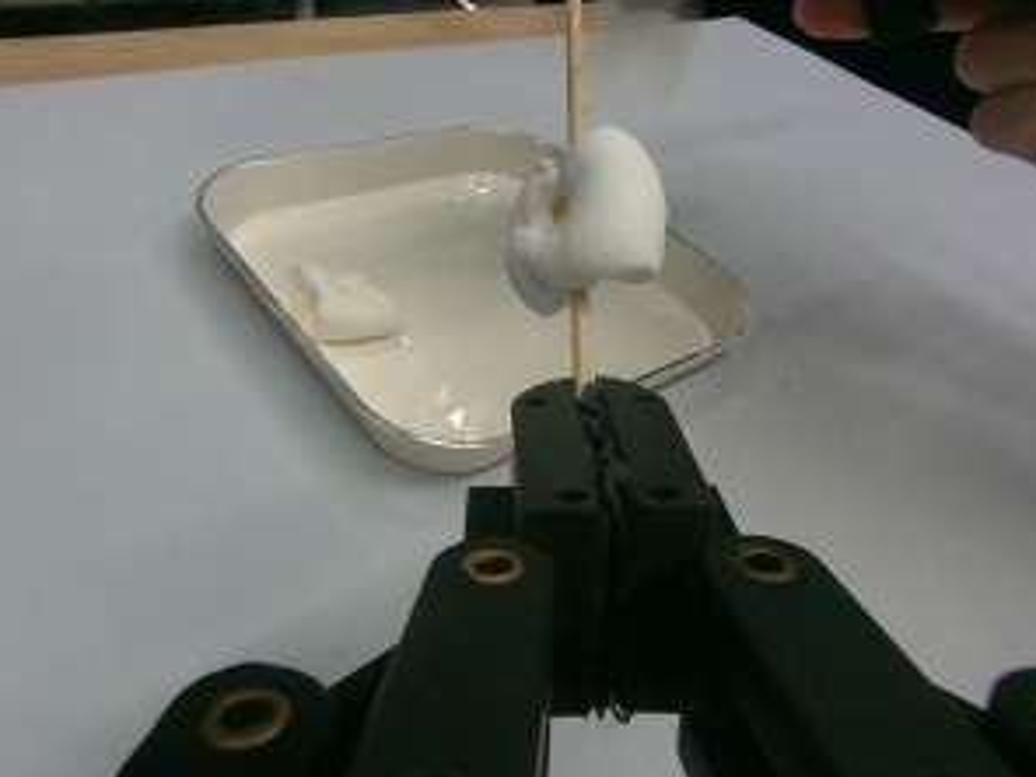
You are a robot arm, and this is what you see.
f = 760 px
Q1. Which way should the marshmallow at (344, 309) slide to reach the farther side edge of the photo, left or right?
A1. right

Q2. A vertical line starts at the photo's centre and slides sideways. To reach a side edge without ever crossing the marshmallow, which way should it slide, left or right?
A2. right

